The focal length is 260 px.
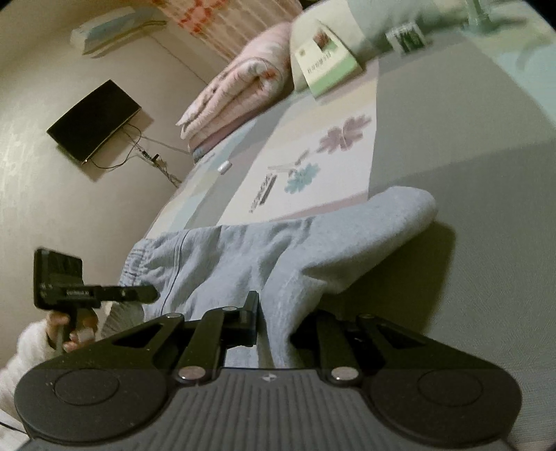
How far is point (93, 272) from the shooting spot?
146.8cm

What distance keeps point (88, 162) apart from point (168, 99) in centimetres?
102.2

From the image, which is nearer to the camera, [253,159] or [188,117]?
[253,159]

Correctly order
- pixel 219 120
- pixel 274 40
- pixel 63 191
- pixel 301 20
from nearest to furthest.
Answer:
pixel 301 20 < pixel 274 40 < pixel 219 120 < pixel 63 191

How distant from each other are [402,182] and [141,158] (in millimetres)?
2068

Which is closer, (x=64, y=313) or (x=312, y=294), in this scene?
(x=312, y=294)

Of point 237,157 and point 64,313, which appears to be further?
point 237,157

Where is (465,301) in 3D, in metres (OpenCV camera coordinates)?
(0.135, 0.044, 0.138)

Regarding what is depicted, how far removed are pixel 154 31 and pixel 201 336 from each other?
3320mm

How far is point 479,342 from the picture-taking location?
0.114 meters

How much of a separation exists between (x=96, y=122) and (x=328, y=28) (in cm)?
178.4

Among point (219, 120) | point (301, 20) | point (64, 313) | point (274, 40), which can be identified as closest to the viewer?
point (64, 313)

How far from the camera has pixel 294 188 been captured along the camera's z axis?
0.412m

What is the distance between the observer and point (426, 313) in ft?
0.511

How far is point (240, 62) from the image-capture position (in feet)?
2.833

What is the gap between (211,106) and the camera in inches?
43.58

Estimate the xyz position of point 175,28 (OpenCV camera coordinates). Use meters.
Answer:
(-1.056, -2.348, 2.020)

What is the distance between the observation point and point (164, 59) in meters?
2.075

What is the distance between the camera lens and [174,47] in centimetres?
214.5

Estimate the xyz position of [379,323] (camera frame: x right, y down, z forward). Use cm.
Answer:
(3.8, 3.0, 8.1)

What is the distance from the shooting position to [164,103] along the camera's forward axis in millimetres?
2040

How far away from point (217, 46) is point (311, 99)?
7.676ft

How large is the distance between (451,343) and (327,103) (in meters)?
0.585
